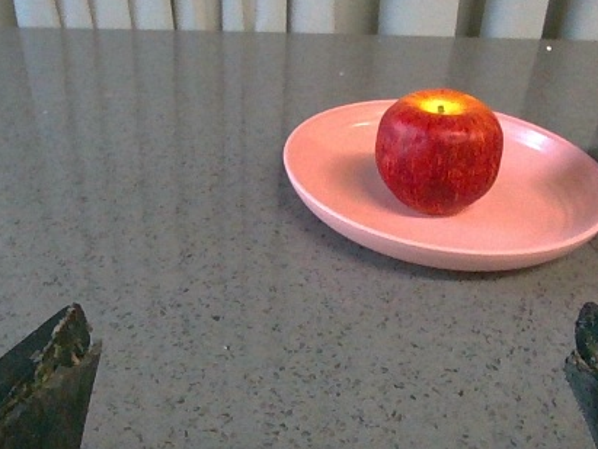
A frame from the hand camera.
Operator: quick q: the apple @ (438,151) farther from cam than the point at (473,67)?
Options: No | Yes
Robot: No
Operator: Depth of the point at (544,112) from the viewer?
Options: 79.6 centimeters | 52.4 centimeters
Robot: 52.4 centimeters
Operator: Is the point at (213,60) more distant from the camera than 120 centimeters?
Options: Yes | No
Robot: No
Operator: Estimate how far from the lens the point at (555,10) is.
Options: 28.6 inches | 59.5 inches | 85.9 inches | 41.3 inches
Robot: 28.6 inches
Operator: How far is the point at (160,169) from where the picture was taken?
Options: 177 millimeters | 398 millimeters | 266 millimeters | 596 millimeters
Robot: 398 millimeters
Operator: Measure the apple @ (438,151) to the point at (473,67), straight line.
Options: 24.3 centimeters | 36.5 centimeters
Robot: 36.5 centimeters
